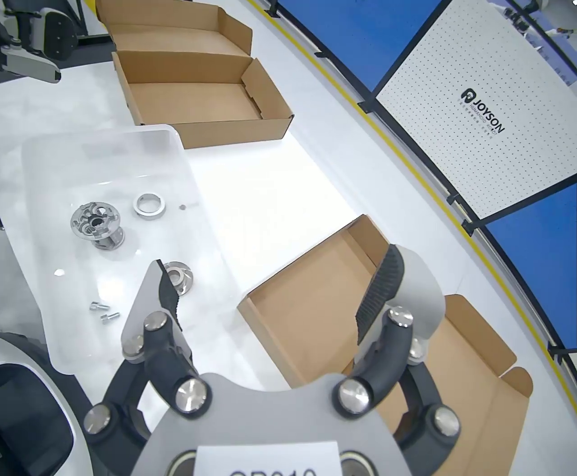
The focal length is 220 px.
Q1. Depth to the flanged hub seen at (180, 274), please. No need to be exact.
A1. about 33 centimeters

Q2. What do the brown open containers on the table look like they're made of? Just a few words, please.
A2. Brown cardboard

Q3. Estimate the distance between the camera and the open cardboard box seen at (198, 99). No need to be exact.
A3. about 49 centimeters

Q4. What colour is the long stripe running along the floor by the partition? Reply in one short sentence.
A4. The stripe is yellow.

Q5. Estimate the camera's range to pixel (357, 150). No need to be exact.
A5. about 149 centimeters

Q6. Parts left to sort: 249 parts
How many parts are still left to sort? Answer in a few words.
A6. 249 parts

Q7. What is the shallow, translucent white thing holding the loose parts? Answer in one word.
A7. Tray

